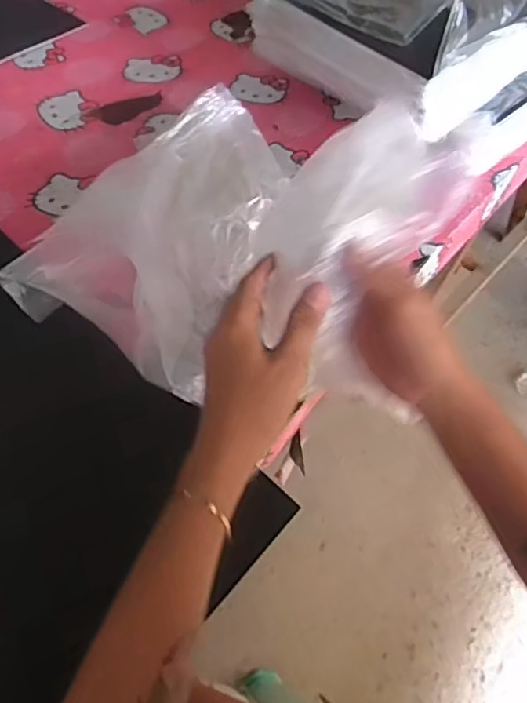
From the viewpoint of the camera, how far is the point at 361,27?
0.669 m

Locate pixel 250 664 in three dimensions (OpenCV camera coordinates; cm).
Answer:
(-2.5, 60.4, 127.2)

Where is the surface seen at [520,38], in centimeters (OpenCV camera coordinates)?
(32.4, -39.3, 69.1)

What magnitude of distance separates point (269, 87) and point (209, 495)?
2.145ft

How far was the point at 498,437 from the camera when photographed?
1.409 feet

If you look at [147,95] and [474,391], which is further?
[147,95]

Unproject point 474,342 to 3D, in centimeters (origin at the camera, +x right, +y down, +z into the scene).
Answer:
(58.6, -3.1, 165.5)

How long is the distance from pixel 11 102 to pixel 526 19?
67.6cm

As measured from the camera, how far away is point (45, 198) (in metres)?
0.671

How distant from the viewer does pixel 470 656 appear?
4.447ft

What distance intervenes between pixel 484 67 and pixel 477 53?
27mm

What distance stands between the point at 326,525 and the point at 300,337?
1.117 metres

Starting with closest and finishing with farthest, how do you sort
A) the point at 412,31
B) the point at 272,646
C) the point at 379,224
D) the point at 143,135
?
the point at 379,224, the point at 412,31, the point at 143,135, the point at 272,646

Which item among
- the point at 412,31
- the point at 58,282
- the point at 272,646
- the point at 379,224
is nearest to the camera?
the point at 379,224

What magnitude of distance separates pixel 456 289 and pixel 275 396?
4.231 ft

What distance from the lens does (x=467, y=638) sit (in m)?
1.380

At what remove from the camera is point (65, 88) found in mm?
790

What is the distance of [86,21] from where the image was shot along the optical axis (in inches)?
34.68

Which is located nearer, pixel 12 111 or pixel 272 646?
pixel 12 111

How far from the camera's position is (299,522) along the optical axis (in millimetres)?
1415

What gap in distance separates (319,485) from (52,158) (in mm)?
1074

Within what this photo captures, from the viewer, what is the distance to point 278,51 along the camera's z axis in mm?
774
